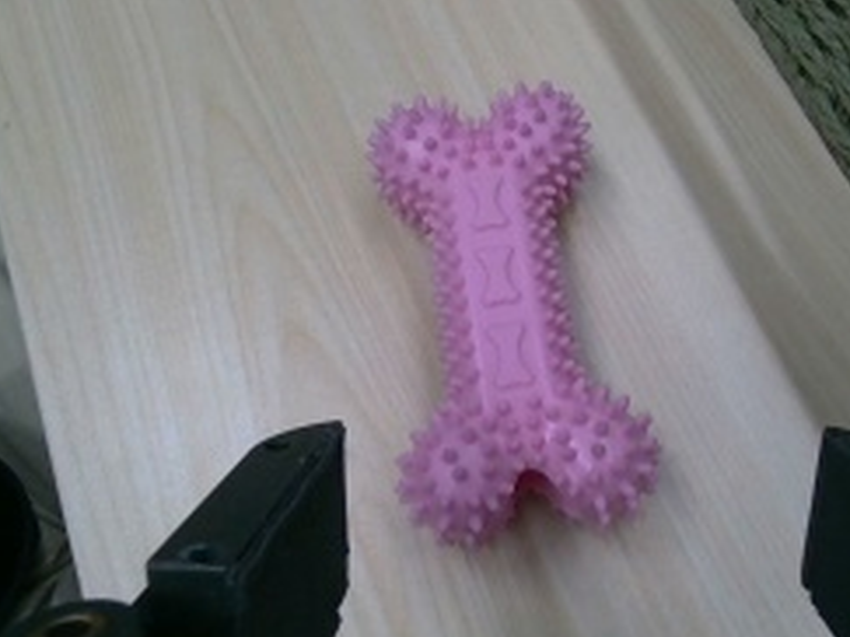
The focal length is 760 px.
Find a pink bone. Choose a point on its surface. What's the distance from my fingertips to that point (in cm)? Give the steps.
Where the fingertips would meet: pixel (562, 460), depth ~ 11.2 cm
Pink bone: pixel (505, 313), depth ~ 17.6 cm
Ahead = object depth - fingertip depth = 17.6 - 11.2 = 6.4 cm
Right of the fingertips ~ -0.8 cm
Down from the fingertips ~ -3.0 cm
Total distance = sqrt(ahead**2 + right**2 + down**2) = sqrt(6.4**2 + (-0.8)**2 + (-3.0)**2) = 7.1 cm
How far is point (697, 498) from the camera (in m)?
0.187
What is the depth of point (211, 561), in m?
0.068
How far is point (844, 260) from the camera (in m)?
0.207
